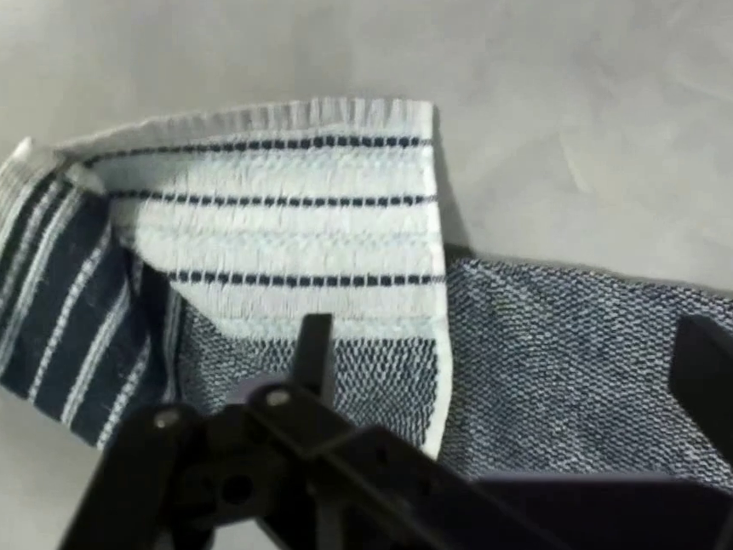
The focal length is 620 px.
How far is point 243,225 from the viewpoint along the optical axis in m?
0.294

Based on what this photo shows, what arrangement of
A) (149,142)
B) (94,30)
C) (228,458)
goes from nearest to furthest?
1. (228,458)
2. (149,142)
3. (94,30)

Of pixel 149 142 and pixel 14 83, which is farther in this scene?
pixel 14 83

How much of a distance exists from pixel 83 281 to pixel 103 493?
20.7 centimetres

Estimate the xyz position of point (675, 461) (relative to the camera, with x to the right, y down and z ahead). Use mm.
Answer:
(143, 86, 286)

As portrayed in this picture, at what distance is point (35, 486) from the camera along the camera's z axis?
336 mm

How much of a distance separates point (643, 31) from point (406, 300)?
17.0cm

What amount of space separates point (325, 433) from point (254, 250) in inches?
7.63

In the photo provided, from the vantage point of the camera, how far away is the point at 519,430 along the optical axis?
0.315 meters

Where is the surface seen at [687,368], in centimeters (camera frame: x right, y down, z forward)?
(7.9, 2.3, 15.2)

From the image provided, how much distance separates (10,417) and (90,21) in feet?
0.664

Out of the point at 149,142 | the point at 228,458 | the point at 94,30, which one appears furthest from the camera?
the point at 94,30

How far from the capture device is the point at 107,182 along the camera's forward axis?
0.933ft

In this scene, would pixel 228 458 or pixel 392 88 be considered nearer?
pixel 228 458

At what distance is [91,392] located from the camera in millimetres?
295

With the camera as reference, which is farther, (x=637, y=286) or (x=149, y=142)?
(x=637, y=286)

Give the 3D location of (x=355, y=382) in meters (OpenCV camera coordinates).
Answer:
(-0.005, 0.048, 0.279)

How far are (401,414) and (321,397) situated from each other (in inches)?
6.45

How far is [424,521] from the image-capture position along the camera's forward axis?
3.11 inches

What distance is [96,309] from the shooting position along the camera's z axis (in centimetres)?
28.1

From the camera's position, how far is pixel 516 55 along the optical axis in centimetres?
29.2

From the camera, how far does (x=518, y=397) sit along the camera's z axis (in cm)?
31.1

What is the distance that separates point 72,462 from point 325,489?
287 mm
